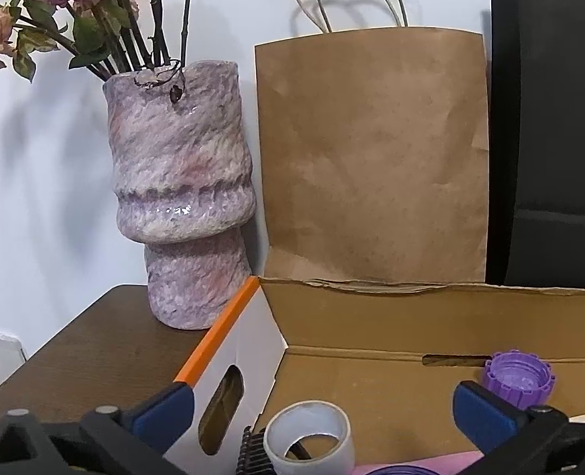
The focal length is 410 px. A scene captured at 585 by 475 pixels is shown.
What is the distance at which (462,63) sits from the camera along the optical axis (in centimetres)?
29.4

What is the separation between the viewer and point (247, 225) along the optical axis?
0.427 metres

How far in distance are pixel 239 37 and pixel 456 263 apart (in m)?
0.310

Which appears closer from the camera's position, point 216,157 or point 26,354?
point 216,157

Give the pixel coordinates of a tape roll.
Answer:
[311, 444]

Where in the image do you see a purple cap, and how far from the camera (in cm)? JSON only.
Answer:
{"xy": [518, 378], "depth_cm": 24.0}

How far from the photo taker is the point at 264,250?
44.2cm

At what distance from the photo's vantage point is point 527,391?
22.6 cm

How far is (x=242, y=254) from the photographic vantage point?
399 mm

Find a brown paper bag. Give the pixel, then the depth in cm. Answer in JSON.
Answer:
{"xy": [371, 155], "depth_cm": 33.1}

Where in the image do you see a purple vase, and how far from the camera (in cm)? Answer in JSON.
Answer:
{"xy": [180, 193], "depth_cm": 32.4}

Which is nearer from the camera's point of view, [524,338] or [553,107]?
[553,107]

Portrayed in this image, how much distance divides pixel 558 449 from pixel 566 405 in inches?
8.91

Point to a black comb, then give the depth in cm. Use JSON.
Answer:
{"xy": [251, 466], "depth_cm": 19.7}

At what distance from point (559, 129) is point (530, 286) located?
0.411ft

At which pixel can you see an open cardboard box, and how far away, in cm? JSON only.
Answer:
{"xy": [240, 335], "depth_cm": 26.5}

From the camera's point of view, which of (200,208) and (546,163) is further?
(200,208)

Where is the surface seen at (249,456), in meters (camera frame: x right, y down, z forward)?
(-0.026, 0.121, 0.203)

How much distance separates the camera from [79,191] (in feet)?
1.656

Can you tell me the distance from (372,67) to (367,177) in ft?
0.313

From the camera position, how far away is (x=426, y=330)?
300mm

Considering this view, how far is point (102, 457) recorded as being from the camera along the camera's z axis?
7.2cm

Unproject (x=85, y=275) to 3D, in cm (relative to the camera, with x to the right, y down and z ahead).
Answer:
(-31.0, 4.9, 55.1)
